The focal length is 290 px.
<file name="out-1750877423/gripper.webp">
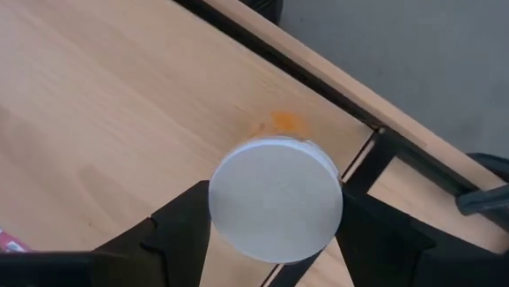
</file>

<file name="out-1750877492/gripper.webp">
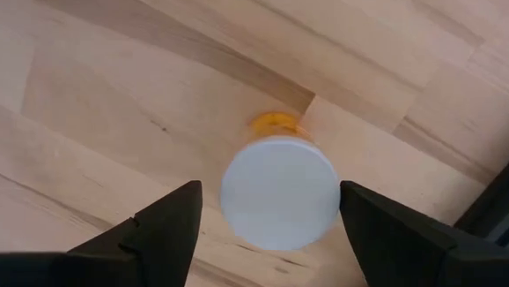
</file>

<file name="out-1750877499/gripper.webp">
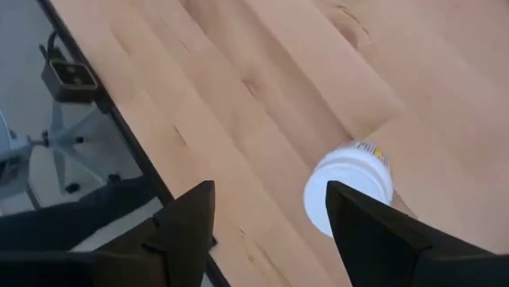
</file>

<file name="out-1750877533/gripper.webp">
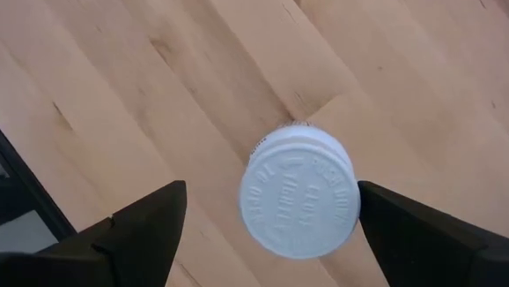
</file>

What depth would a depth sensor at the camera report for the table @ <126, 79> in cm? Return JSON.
{"result_cm": 20.8}
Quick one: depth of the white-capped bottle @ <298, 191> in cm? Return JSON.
{"result_cm": 9.7}
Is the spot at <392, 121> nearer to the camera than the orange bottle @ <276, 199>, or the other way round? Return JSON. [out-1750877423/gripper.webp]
{"result": "orange bottle @ <276, 199>"}
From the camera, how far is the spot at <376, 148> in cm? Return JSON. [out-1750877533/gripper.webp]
{"result_cm": 18.5}
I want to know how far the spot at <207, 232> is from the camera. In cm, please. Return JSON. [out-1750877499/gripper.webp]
{"result_cm": 9.0}
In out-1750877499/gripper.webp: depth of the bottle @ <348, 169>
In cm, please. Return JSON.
{"result_cm": 15.1}
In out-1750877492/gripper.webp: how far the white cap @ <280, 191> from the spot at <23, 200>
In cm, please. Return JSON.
{"result_cm": 19.0}
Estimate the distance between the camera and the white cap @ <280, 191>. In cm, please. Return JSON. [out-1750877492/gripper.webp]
{"result_cm": 10.1}
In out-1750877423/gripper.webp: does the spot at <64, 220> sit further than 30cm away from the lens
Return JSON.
{"result": false}
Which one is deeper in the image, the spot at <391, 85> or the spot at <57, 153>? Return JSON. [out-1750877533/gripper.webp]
{"result": "spot at <57, 153>"}
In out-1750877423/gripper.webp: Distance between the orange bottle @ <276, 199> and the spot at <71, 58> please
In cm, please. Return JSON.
{"result_cm": 16.5}
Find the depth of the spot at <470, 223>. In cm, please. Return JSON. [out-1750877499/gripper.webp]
{"result_cm": 21.1}
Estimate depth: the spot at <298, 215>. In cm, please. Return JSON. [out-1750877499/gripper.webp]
{"result_cm": 26.6}
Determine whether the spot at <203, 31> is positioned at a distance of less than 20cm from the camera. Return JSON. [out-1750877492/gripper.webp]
{"result": true}
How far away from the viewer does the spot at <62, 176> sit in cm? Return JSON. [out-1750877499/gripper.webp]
{"result_cm": 157.2}
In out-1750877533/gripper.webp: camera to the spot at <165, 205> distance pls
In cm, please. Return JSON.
{"result_cm": 8.4}
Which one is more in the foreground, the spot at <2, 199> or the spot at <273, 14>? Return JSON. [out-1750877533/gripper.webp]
{"result": "spot at <273, 14>"}
